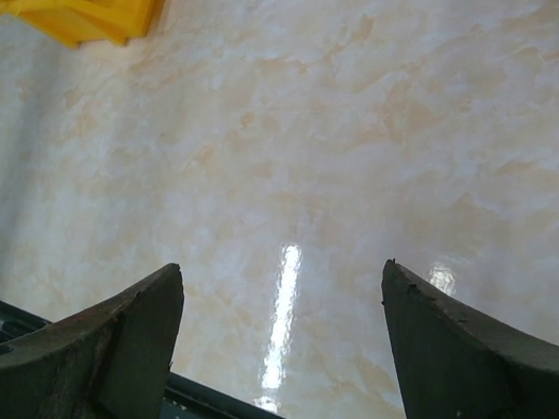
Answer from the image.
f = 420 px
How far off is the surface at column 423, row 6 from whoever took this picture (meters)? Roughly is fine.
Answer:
0.28
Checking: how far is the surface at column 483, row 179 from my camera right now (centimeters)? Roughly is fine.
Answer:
24
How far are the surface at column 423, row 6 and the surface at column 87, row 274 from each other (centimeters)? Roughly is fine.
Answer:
37
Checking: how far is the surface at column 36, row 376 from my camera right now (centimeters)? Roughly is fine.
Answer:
6
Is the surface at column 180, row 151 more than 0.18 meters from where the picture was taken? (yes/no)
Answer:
Yes.
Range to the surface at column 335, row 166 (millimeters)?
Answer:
290
